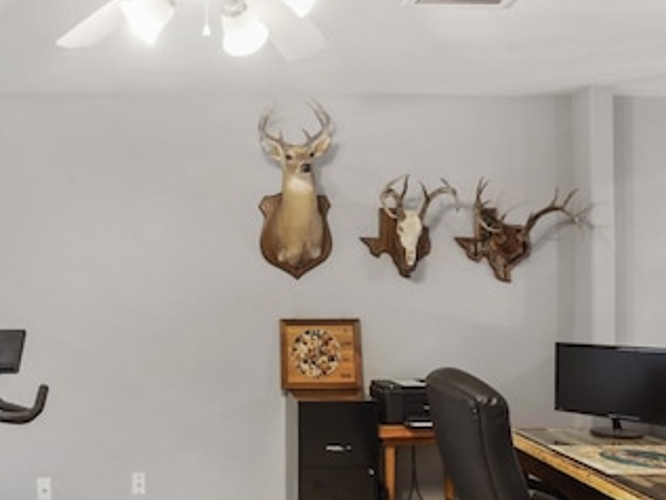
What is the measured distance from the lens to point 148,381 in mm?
3533

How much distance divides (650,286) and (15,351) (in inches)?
128

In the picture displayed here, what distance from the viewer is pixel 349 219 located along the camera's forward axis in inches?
149

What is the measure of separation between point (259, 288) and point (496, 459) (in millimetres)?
1828

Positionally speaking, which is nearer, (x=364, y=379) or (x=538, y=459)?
(x=538, y=459)

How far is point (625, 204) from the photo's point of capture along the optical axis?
3.99 metres

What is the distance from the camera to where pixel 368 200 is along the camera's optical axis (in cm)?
380

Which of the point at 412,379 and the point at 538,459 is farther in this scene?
the point at 412,379

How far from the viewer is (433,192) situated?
384 cm

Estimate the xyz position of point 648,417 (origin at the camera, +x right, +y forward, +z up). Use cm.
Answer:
(129, 303, -71)

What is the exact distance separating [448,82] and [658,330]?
174cm

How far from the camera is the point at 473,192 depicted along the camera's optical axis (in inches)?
153

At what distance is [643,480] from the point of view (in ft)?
7.98

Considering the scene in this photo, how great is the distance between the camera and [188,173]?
3663mm

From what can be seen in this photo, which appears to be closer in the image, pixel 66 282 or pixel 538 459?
pixel 538 459

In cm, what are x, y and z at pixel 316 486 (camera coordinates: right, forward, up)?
(-8, 312, -110)

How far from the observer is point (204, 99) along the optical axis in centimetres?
370

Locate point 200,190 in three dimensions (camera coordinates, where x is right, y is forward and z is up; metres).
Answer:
(-0.72, 3.67, 0.31)

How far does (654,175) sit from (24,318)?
345cm

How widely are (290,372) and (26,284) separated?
148cm

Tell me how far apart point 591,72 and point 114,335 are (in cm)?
270
